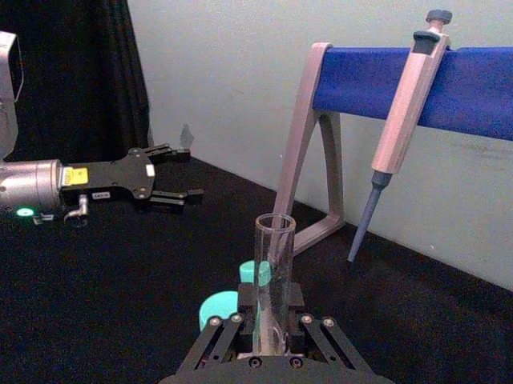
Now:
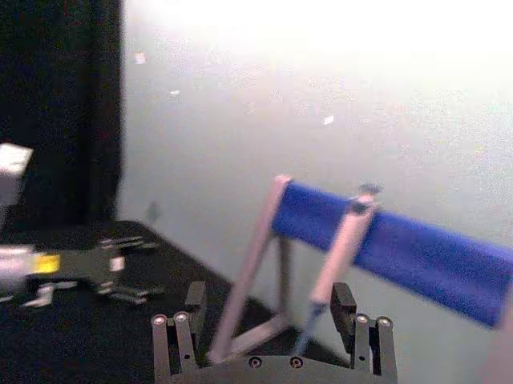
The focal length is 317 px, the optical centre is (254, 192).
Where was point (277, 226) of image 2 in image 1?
[319, 104]
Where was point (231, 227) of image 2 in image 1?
[267, 132]
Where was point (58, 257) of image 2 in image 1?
[86, 168]
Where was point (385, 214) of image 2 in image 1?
[459, 48]
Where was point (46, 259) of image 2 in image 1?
[75, 172]
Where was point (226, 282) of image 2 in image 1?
[268, 189]
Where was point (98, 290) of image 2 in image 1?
[133, 197]
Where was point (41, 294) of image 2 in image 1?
[77, 206]
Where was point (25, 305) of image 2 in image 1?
[65, 219]
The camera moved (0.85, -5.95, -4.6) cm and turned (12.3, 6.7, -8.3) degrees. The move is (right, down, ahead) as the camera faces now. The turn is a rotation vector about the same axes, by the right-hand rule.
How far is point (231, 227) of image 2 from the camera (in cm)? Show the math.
Same point in image 1: (267, 132)
Lens distortion: small
Without the rotation = (267, 132) rotated by (-12.3, -6.7, 8.3) degrees = (233, 200)
Parallax in y = 200 - 227 = -27 px
Pixels from centre = 200 - 192 = 8 px
Depth = (focal length * move down - pixels from centre * move ahead) / parallax = (317 * (-5.95) - 8 * (-4.6)) / (-27) = (-1886.15 - (-36.8)) / (-27) = -1849.35 / (-27) = 68.5 cm
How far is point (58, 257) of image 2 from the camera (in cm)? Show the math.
Same point in image 1: (86, 168)
Lens distortion: small
Without the rotation = (86, 168) rotated by (-12.3, -6.7, 8.3) degrees = (36, 208)
Parallax in y = 208 - 257 = -49 px
Pixels from centre = 208 - 192 = 16 px
Depth = (focal length * move down - pixels from centre * move ahead) / parallax = (317 * (-5.95) - 16 * (-4.6)) / (-49) = (-1886.15 - (-73.6)) / (-49) = -1812.55 / (-49) = 37.0 cm
